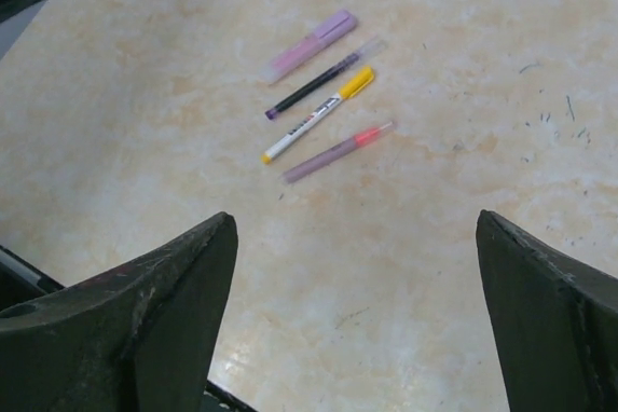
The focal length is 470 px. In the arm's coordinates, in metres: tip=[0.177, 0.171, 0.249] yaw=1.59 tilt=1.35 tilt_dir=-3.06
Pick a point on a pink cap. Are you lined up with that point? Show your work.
Pink cap: pixel (339, 24)
Where the gripper would land if lowered vertically: (442, 323)
Gap right in the image ≈ -0.086 m
Gap up in the image ≈ 0.300 m
Image right, in the arm's axes = (cos(yaw), sin(yaw)) = (cos(1.59), sin(1.59)) = (-0.019, 1.000)
Image up, in the arm's axes = (-sin(yaw), cos(yaw)) = (-1.000, -0.019)
Move = gap right × image right + gap up × image up = -0.086 × (-0.019, 1.000) + 0.300 × (-1.000, -0.019) = (-0.298, -0.092) m
Target = tip + move = (0.177, 0.171) + (-0.298, -0.092) = (-0.121, 0.079) m
Length of the move = √((-0.298)² + (-0.092)²) = 0.312 m
Lined up (within 0.02 m)? 0.312 ≥ 0.02, so no
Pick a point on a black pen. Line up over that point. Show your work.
Black pen: pixel (373, 45)
Where the gripper would land if lowered vertically: (442, 323)
Gap right in the image ≈ -0.052 m
Gap up in the image ≈ 0.275 m
Image right, in the arm's axes = (cos(yaw), sin(yaw)) = (cos(1.59), sin(1.59)) = (-0.019, 1.000)
Image up, in the arm's axes = (-sin(yaw), cos(yaw)) = (-1.000, -0.019)
Move = gap right × image right + gap up × image up = -0.052 × (-0.019, 1.000) + 0.275 × (-1.000, -0.019) = (-0.274, -0.057) m
Target = tip + move = (0.177, 0.171) + (-0.274, -0.057) = (-0.097, 0.114) m
Length of the move = √((-0.274)² + (-0.057)²) = 0.280 m
Already lined up (within 0.02 m)? 0.280 ≥ 0.02, so no
